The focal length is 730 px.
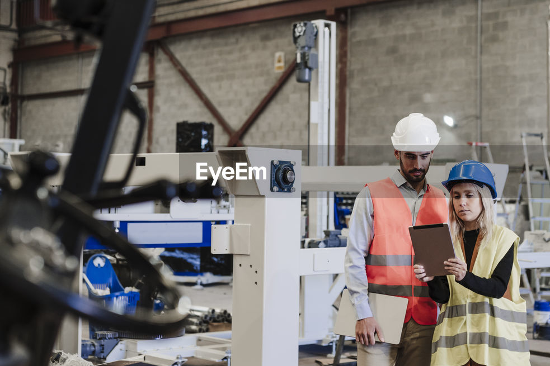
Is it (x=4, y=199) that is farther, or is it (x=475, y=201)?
(x=475, y=201)

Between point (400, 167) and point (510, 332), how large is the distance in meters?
0.85

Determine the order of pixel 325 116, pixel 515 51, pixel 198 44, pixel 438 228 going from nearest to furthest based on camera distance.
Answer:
pixel 438 228
pixel 325 116
pixel 515 51
pixel 198 44

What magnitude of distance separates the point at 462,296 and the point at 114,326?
228cm

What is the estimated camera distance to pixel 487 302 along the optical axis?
2909mm

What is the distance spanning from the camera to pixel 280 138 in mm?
13044

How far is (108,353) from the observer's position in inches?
215

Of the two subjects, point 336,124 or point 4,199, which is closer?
point 4,199

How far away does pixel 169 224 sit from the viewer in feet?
17.9

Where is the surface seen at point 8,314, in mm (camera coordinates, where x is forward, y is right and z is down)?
(882, -319, 157)

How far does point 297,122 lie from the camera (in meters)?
12.8

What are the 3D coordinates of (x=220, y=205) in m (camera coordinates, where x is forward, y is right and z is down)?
(6.30, -0.47, 0.19)

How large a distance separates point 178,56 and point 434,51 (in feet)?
19.2

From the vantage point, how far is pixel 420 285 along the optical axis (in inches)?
123

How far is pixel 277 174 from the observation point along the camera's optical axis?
301 centimetres

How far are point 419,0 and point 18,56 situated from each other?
1074cm

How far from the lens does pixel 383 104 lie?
11.8 meters

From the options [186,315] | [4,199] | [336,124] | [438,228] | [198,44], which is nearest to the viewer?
[4,199]

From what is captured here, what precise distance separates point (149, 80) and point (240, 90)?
103 inches

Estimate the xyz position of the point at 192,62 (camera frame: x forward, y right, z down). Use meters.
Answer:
(14.69, -1.65, -2.42)

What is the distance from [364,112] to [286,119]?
156 cm

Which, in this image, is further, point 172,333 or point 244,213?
point 244,213

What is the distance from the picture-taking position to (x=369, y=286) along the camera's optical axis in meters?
3.20
